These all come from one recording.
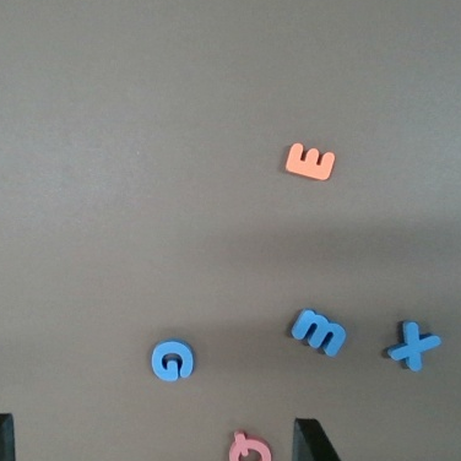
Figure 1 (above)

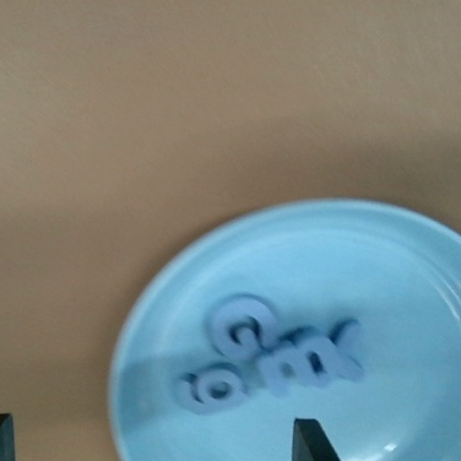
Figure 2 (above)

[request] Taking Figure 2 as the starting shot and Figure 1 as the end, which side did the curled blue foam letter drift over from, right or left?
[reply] right
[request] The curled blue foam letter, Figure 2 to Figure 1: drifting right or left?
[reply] left
